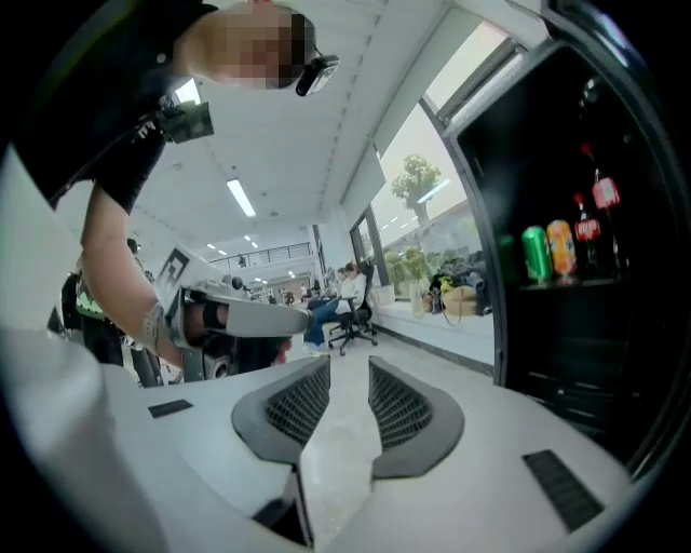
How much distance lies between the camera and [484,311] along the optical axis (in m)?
0.843

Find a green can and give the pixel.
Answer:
[534, 254]

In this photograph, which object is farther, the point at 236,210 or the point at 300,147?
the point at 236,210

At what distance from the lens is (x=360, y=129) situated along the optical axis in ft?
5.525

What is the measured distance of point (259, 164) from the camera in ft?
6.927

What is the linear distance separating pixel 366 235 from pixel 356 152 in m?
1.346

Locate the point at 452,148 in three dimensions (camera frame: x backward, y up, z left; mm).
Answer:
(-275, 283, -230)

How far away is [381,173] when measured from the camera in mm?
1814

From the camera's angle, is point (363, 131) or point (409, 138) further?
point (363, 131)

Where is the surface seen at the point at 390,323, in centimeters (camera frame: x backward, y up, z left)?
(-195.5, -59.9, -49.9)

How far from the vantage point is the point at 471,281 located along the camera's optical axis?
86.6 cm

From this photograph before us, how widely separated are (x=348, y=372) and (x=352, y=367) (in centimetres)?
7.8

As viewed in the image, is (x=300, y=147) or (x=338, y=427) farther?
(x=300, y=147)

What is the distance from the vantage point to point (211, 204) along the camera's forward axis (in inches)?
97.82

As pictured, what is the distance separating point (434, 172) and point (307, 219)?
346.3cm

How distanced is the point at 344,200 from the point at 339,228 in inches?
23.34

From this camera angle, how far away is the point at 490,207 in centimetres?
25.8

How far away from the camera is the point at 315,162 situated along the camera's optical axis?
245.6 centimetres
